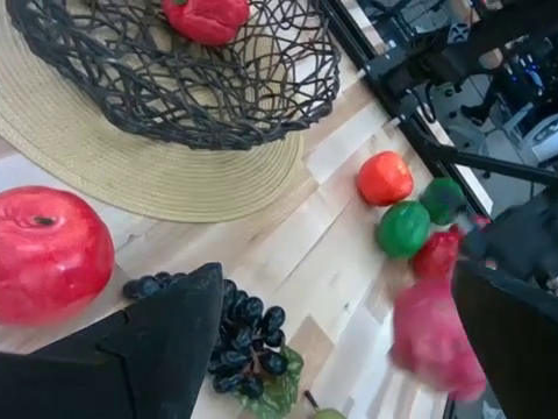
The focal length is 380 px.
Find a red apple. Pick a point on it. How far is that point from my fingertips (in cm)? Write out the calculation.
Where the fingertips would meet: at (338, 280), depth ≈ 11.0 cm
Red apple: at (29, 243), depth ≈ 19.6 cm
Forward = object depth − fingertip depth = 19.6 − 11.0 = 8.6 cm
Right of the fingertips ≈ -15.4 cm
Down from the fingertips ≈ -0.3 cm
Distance = √(forward² + right² + down²) = √(8.6² + (-15.4)² + (-0.3)²) = 17.6 cm
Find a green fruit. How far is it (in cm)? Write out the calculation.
Pixel: (405, 222)
Edges: (403, 201), (403, 257)
Span in pixels = 257 − 201 = 56 px
Actual span ≈ 7.5 cm
Distance = focal length × actual span / span in pixels = 380 × 7.5 / 56 = 50.9 cm
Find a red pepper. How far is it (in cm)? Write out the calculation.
Pixel: (208, 21)
Edges: (170, 23), (243, 23)
Span in pixels = 243 − 170 = 73 px
Actual span ≈ 7.5 cm
Distance = focal length × actual span / span in pixels = 380 × 7.5 / 73 = 39.0 cm
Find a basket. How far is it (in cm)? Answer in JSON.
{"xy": [236, 83], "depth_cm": 45.9}
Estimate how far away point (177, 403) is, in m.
0.08
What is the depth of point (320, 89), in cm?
41.1
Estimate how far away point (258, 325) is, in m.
0.31
